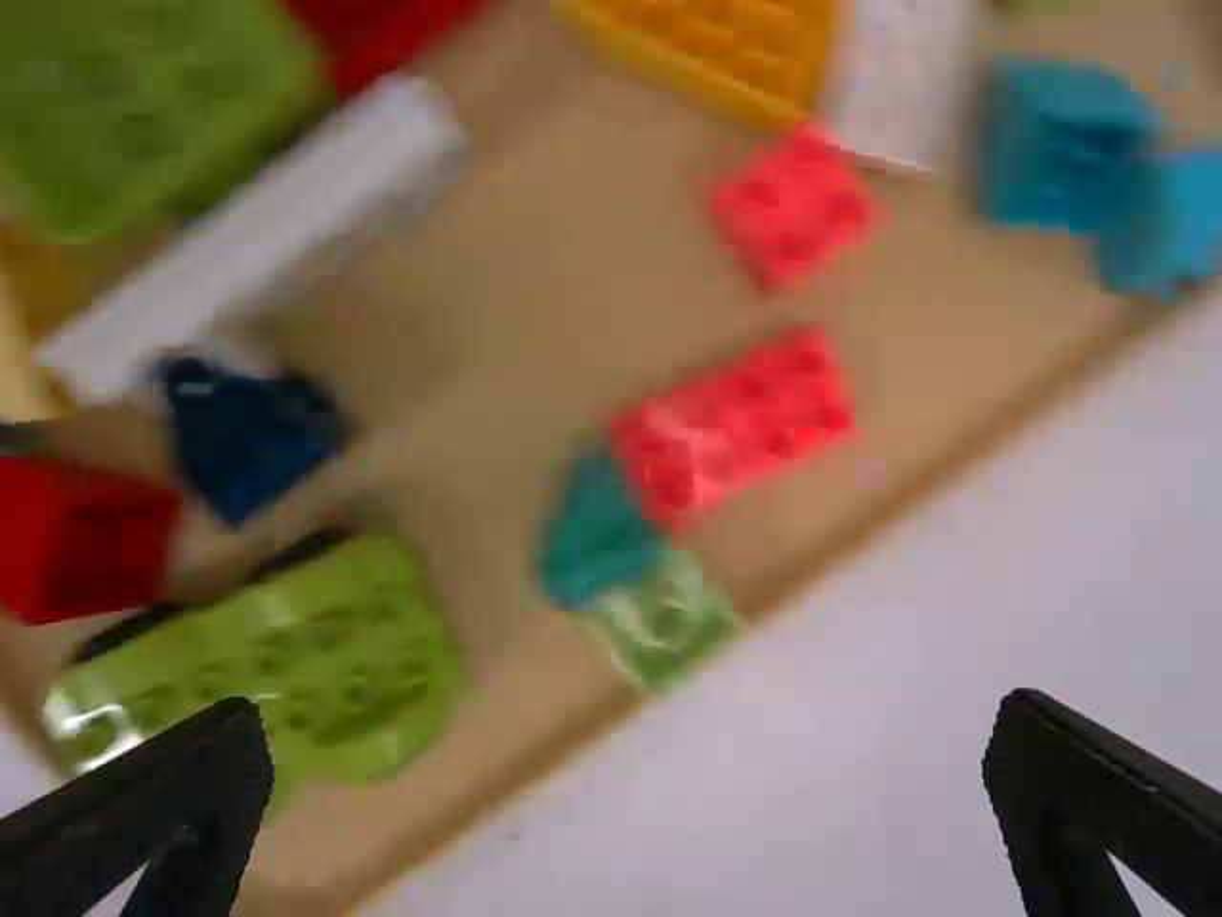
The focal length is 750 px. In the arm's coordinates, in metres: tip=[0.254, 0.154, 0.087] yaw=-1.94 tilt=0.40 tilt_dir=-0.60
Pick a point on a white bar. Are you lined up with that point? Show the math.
White bar: at (268, 228)
Spot straight below the gripper: (594, 576)
Offset right in the picture ≈ -0.070 m
Offset up in the picture ≈ 0.081 m
Picture right, in the arm's axes = (cos(yaw), sin(yaw)) = (cos(-1.94), sin(-1.94)) = (-0.361, -0.933)
Picture up, in the arm's axes = (-sin(yaw), cos(yaw)) = (0.933, -0.361)
Move = offset right * picture right + offset up * picture up = -0.070 * (-0.361, -0.933) + 0.081 * (0.933, -0.361) = (0.101, 0.036) m
Target = tip + move = (0.254, 0.154) + (0.101, 0.036) = (0.355, 0.190) m
Distance to move = sqrt(0.101^2 + 0.036^2) = 0.107 m
Lined up (within 0.02 m)? 0.107 >= 0.02, so no
